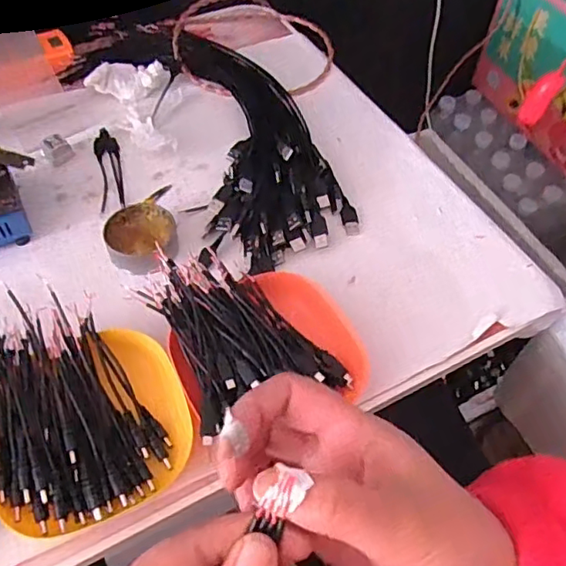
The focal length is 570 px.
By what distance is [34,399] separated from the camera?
1.350ft

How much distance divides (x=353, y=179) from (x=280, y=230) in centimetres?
11.4

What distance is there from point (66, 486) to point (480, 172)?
891 millimetres

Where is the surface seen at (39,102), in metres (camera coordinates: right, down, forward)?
(-0.271, -0.202, 0.636)

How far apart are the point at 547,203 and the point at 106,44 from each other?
740 mm

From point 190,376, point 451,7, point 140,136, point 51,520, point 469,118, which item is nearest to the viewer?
point 51,520

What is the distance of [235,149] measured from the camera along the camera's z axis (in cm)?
59.2

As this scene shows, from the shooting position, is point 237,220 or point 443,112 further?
point 443,112

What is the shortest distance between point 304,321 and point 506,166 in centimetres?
71.6

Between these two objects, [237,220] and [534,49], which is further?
[534,49]

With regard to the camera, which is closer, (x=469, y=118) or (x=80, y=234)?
(x=80, y=234)

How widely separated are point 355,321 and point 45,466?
0.26 metres

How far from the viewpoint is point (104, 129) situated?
0.62 m

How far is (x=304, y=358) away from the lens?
1.430 ft

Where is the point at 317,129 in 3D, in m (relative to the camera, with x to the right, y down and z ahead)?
(0.038, -0.170, 0.634)

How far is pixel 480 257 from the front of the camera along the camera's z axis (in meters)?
0.53

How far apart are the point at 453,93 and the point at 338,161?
2.153 ft

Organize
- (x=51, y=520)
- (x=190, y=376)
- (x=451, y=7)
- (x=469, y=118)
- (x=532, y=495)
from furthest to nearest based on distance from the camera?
(x=469, y=118) → (x=451, y=7) → (x=190, y=376) → (x=51, y=520) → (x=532, y=495)

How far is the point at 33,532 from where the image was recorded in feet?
1.20

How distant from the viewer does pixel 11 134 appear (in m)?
0.61

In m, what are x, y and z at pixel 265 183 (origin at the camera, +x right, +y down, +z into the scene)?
(-0.017, -0.095, 0.547)

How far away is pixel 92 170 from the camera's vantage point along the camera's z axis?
593 millimetres

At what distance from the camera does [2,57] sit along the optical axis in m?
0.62
